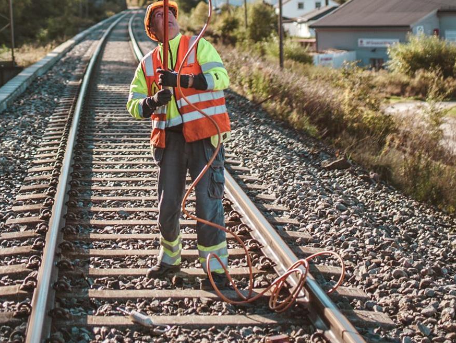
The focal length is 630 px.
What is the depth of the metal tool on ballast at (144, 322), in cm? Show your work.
Opposite edges: (116, 307), (168, 332)
Actual size ≈ 34.9 cm
Apparent size = sqrt((168 - 116)^2 + (332 - 307)^2) = 58 px
Distance from the camera = focal length * actual size / apparent size = 630 * 34.9 / 58 = 379.1 cm
